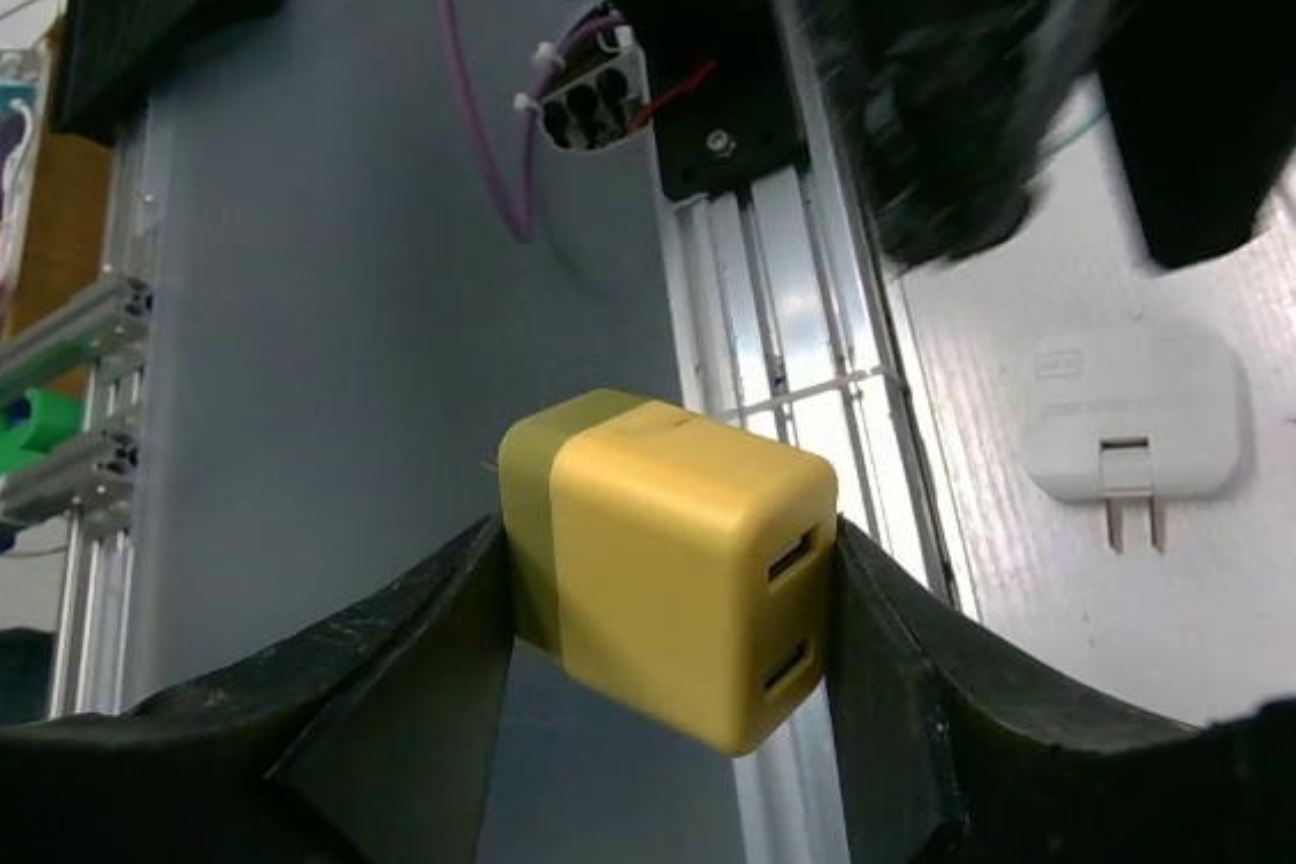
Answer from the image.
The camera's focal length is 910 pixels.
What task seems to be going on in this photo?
A gripper seems to be picking up or moving a yellow block-shaped charger.

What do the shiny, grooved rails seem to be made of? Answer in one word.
Metal

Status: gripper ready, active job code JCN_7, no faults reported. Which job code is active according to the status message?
The active job code is JCN_7.

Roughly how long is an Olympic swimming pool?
An Olympic swimming pool is 50 metres long.

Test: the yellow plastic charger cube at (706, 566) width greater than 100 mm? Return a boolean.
false

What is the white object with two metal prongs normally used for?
It is normally plugged into a wall socket to supply power to electrical devices.

